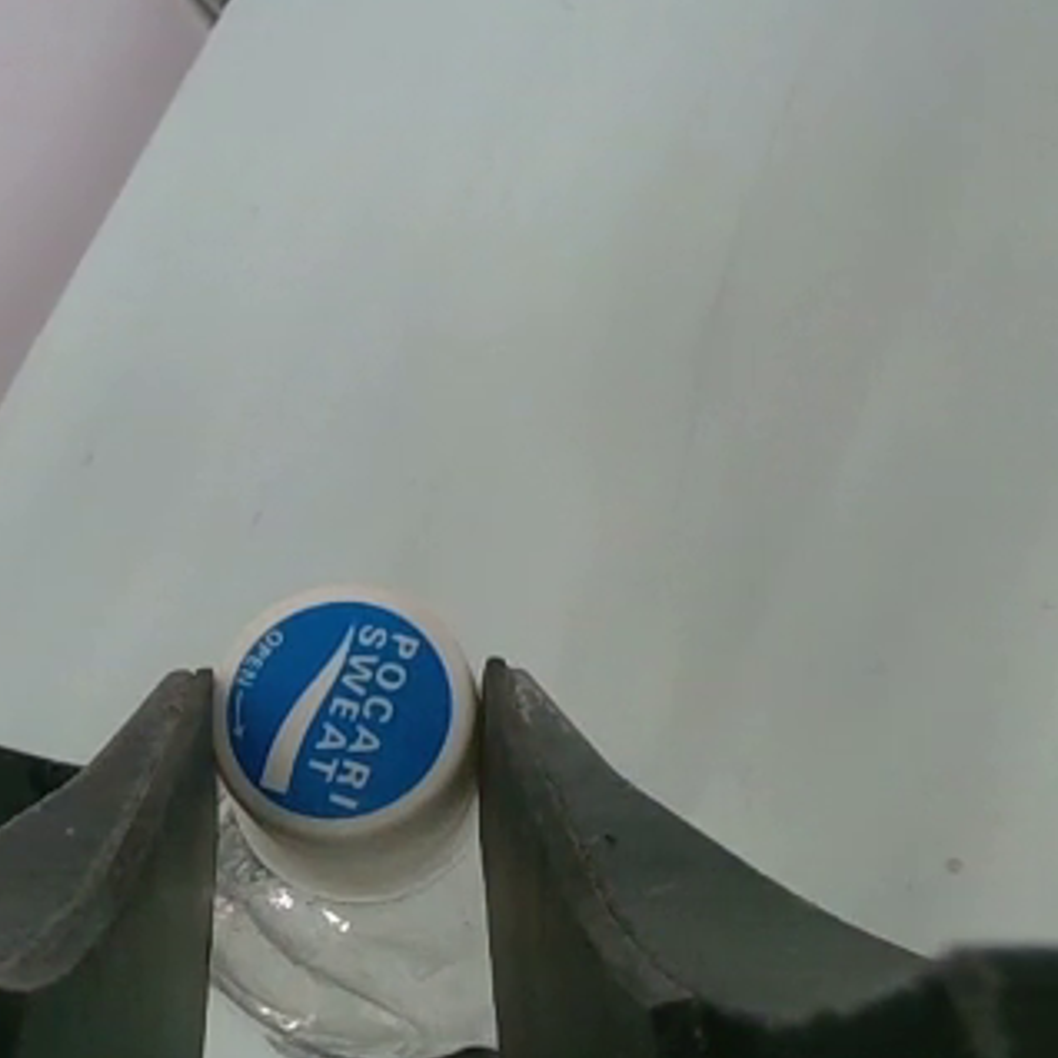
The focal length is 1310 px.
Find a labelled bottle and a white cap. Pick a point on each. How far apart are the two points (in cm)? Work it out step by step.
Labelled bottle: at (351, 899), depth ≈ 14.6 cm
White cap: at (341, 700), depth ≈ 13.8 cm
Offset across the image ≈ 2.3 cm
Depth offset = 14.6 − 13.8 = 0.8 cm
Total distance = √(offset across the image² + depth offset²) = √(2.3² + 0.8²) = 2.4 cm
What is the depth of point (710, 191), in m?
0.557
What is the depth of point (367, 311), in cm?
63.9
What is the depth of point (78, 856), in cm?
9.2
